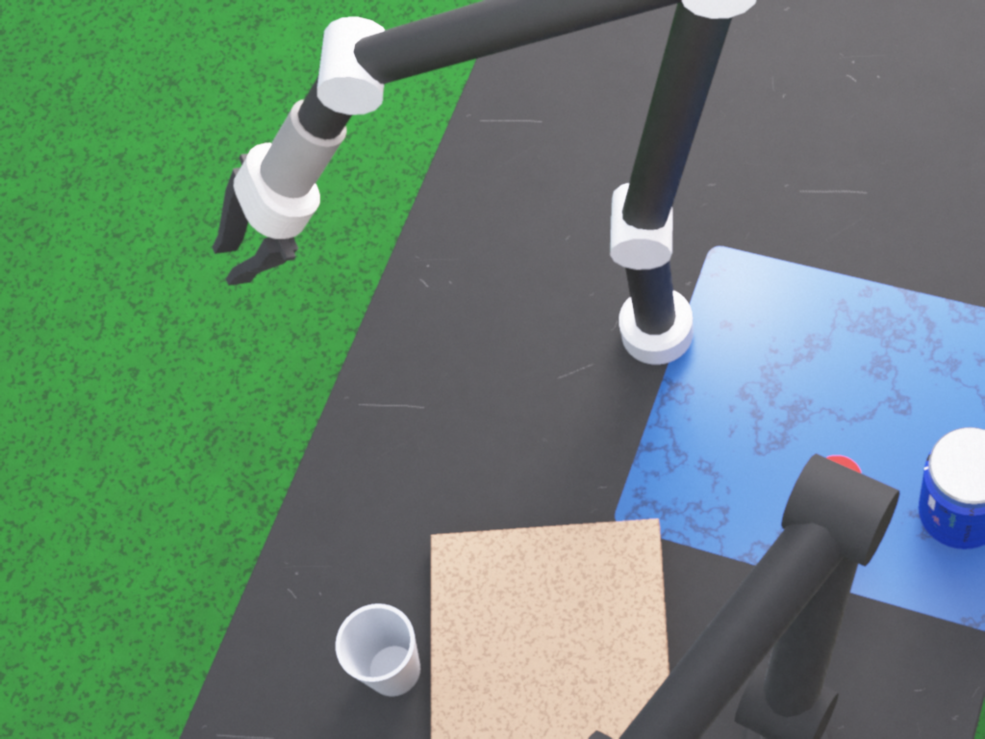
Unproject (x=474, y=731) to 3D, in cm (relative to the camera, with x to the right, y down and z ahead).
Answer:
(-1.5, 31.1, 149.8)

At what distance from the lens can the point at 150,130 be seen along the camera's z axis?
9.684 feet

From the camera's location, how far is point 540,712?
149.7 cm

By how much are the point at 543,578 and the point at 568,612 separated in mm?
39

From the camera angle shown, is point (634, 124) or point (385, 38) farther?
point (634, 124)

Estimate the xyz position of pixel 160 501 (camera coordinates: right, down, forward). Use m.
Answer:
(-0.501, 0.199, 2.631)

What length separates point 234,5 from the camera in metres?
3.047

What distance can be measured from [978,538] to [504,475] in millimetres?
428

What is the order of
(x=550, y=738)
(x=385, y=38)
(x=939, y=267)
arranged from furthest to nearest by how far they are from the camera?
1. (x=939, y=267)
2. (x=550, y=738)
3. (x=385, y=38)

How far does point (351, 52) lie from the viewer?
136.0 centimetres

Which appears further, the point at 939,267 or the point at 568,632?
the point at 939,267

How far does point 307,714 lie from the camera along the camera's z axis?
5.085 ft

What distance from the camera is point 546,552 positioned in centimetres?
156.2

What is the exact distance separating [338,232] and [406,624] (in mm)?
1389

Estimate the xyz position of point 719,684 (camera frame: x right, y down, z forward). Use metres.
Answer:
(0.151, 0.210, 1.163)

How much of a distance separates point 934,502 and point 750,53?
0.557 m

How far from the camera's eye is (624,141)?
5.812 feet

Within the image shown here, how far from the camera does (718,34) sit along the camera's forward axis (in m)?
1.223

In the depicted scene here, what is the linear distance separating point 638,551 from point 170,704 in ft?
3.761

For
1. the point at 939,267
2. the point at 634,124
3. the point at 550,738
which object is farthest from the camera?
the point at 634,124

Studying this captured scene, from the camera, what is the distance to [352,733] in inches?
60.45

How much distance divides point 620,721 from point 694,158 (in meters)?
0.583
